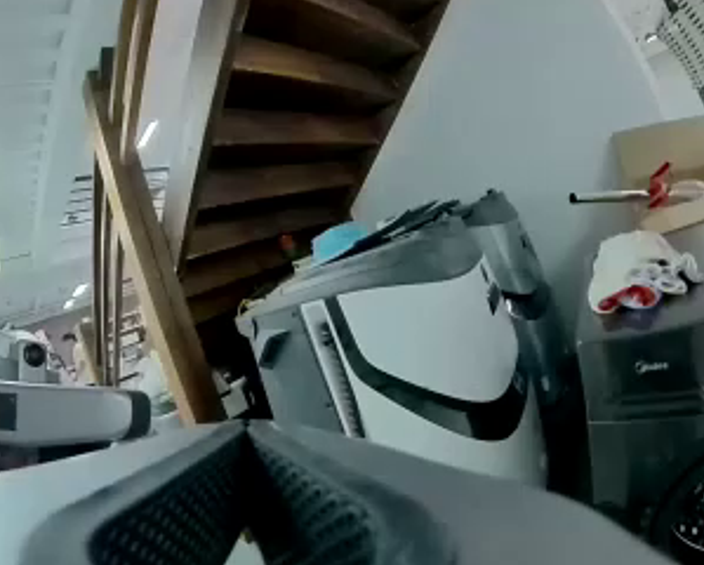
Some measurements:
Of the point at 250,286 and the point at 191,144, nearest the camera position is the point at 191,144.
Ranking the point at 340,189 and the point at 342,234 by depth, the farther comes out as the point at 340,189.
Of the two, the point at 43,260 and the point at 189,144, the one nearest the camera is the point at 189,144.
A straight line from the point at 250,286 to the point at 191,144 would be 1069 mm long.
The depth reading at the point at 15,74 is 1057 mm.
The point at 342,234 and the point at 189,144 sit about 622 mm from each other.
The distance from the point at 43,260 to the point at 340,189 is 3650 mm.
